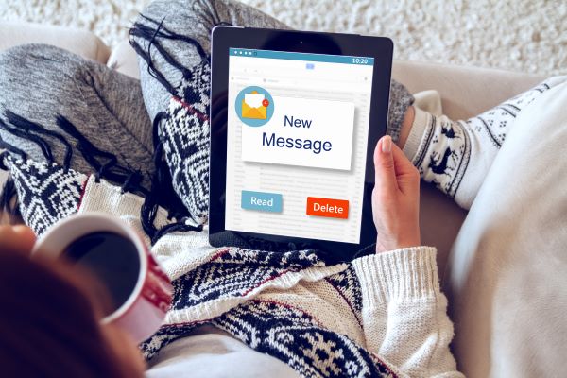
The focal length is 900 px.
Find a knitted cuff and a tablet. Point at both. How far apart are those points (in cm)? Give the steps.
Knitted cuff: at (399, 275), depth ≈ 93.8 cm
Tablet: at (296, 138), depth ≈ 94.4 cm
Gap in the image plane ≈ 17.8 cm
Depth gap = 94.4 − 93.8 = 0.6 cm
Total distance = √(gap in the image plane² + depth gap²) = √(17.8² + 0.6²) = 17.8 cm
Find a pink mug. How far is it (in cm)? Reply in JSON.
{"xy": [148, 275], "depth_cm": 68.4}
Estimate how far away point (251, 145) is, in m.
0.957
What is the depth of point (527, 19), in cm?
134.9
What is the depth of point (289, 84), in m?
0.936
